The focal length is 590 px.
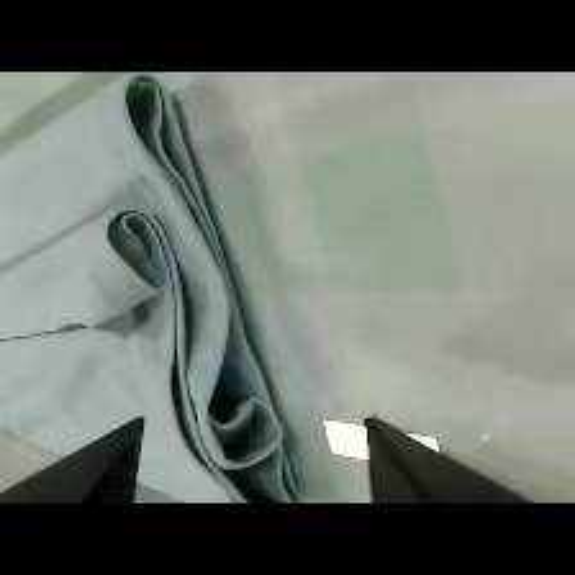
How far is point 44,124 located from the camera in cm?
25.3

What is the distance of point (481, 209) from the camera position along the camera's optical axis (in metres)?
0.141

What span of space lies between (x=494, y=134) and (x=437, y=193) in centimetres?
2.0

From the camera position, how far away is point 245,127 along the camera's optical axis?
0.589 feet

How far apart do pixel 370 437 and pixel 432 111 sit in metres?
0.099

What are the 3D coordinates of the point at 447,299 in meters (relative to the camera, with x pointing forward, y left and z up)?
(0.159, -0.054, 0.006)

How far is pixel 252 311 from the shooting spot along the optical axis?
218 millimetres

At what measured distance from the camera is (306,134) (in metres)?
0.166

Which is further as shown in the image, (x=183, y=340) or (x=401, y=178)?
(x=183, y=340)

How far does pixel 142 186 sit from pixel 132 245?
30mm

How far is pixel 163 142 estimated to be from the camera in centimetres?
20.8

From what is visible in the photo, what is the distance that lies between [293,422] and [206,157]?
0.350 feet

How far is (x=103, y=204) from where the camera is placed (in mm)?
243

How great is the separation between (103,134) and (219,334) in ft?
0.287

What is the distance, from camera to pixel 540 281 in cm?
14.0

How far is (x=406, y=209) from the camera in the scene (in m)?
0.155

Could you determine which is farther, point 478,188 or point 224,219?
point 224,219

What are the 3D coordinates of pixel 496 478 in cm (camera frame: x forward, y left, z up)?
(17.7, -7.4, -4.8)

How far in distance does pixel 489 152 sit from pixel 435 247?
0.029 meters

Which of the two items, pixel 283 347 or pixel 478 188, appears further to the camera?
pixel 283 347

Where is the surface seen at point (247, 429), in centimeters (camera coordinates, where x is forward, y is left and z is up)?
(24.4, 0.1, -4.6)
